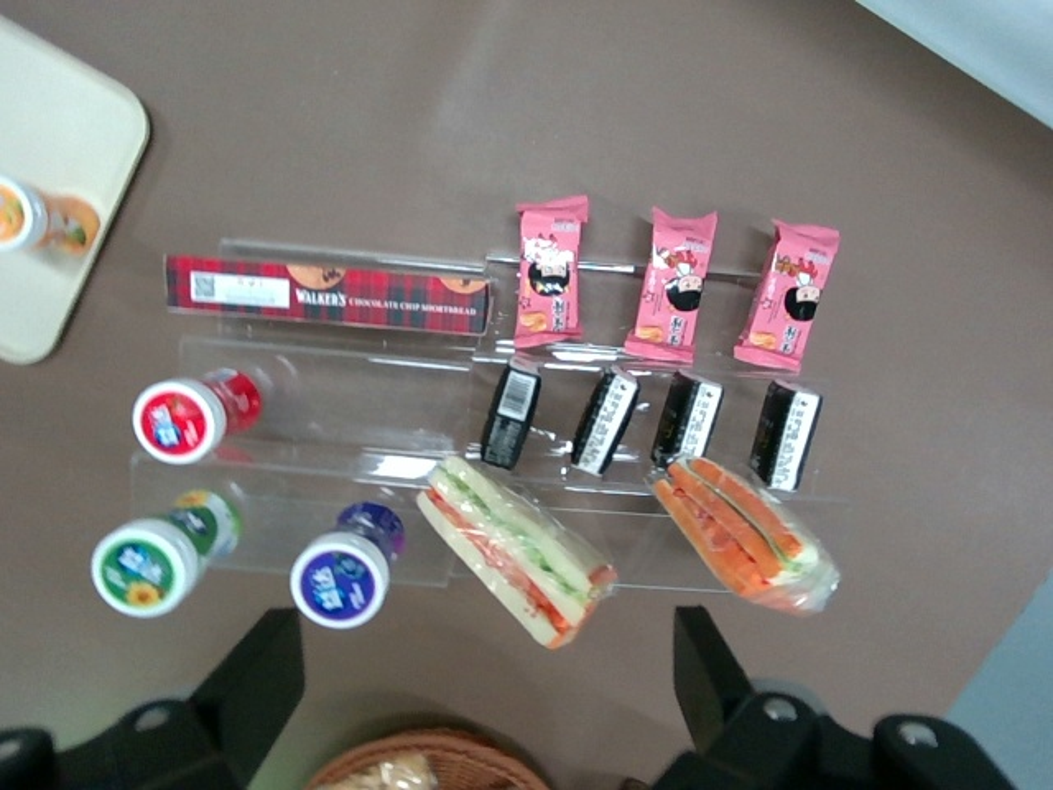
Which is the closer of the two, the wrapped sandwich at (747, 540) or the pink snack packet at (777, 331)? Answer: the wrapped sandwich
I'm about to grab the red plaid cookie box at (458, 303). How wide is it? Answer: 4.1cm
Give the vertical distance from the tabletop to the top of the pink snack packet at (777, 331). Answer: 6.9cm
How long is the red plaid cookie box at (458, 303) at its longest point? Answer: 23.7cm
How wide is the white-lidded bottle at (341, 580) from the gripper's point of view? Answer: 5.1cm
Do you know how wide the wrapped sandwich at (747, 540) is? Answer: 5.5cm
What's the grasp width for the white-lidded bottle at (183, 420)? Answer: 5.2cm
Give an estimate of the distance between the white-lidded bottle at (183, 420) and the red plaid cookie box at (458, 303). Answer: 20.2cm
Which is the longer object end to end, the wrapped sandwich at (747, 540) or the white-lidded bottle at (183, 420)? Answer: the wrapped sandwich
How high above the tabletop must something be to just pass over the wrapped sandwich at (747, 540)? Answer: 26.1cm
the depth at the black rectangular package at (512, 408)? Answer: 44.5cm
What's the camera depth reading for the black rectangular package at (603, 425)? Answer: 44.9cm
